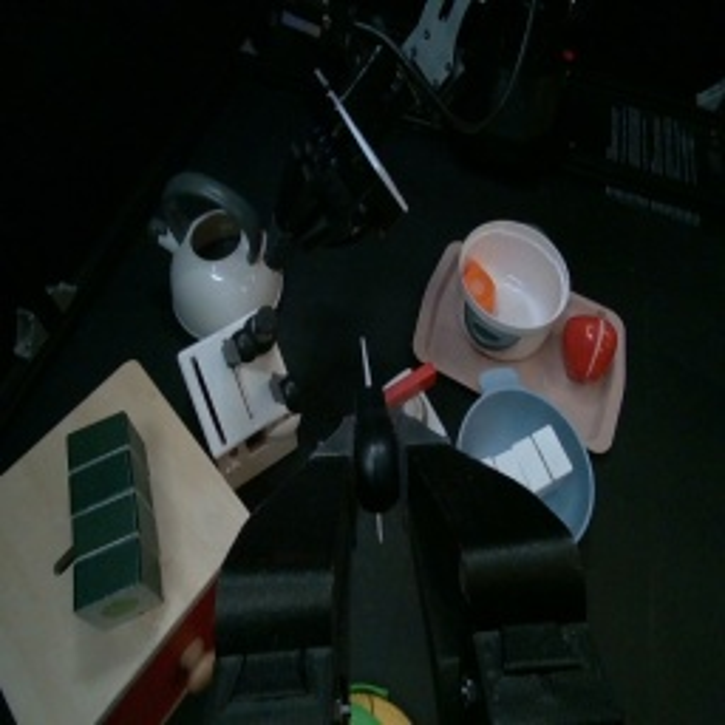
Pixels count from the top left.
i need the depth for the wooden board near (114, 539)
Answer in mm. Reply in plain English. Seen from the camera, the wooden board near (114, 539) lies at a depth of 233 mm.
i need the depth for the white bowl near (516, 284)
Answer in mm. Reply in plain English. Seen from the camera, the white bowl near (516, 284) lies at a depth of 507 mm.
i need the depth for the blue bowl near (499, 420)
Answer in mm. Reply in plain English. Seen from the camera, the blue bowl near (499, 420) lies at a depth of 414 mm.
